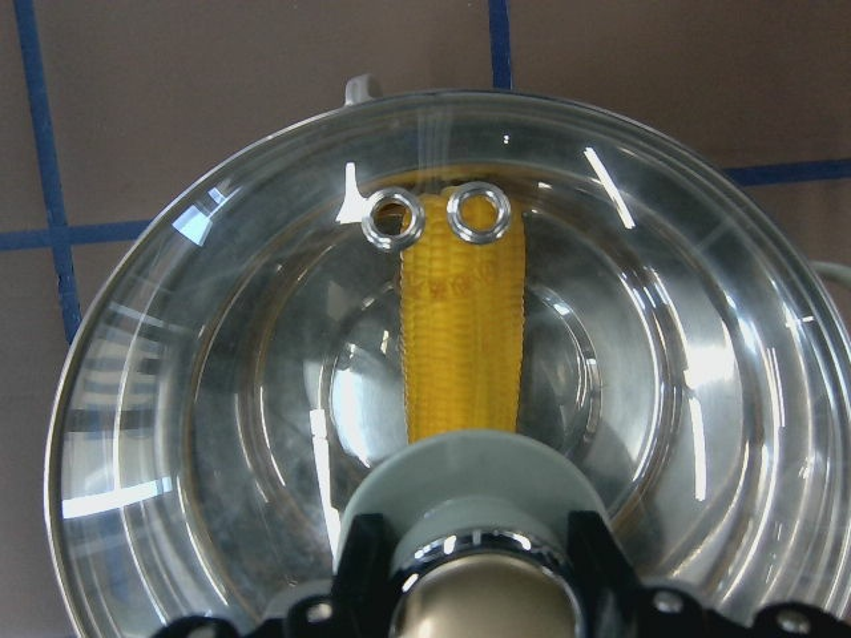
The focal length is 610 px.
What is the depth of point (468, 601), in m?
0.12
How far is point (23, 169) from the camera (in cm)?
31.8
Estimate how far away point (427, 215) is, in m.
0.22
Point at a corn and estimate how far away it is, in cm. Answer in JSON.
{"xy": [462, 289], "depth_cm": 23.3}
